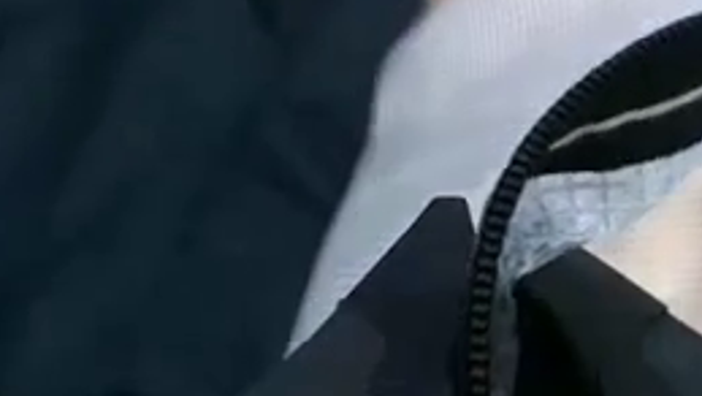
In this picture, how far from the camera is point (36, 6) (meters)? A rough figure will do. Just the number.
Answer:
0.34
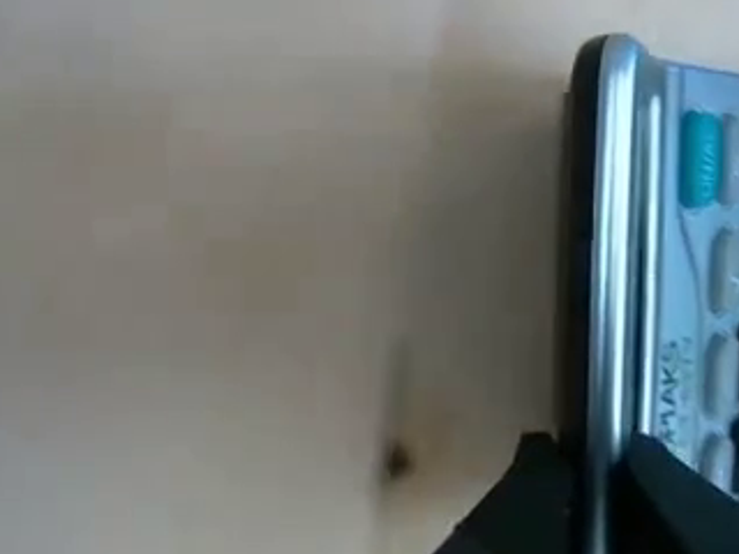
In this picture, how far from the camera is point (629, 481) (meters)? A rough figure will do. Just the number.
Answer:
0.08
